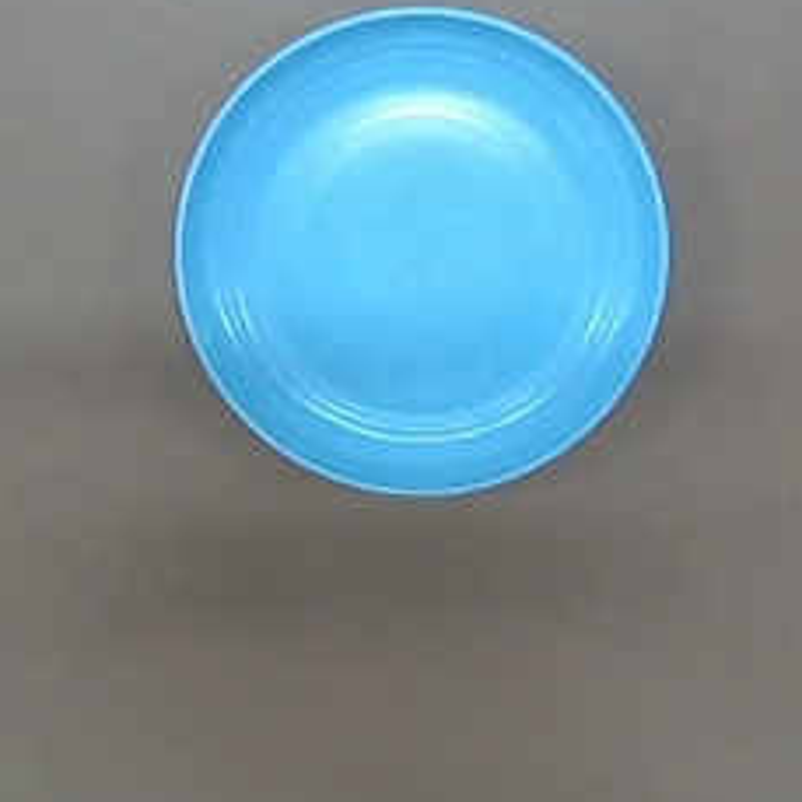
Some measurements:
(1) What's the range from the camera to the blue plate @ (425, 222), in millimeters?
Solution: ~558 mm.
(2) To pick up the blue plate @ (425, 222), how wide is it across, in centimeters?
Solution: ~19.7 cm.
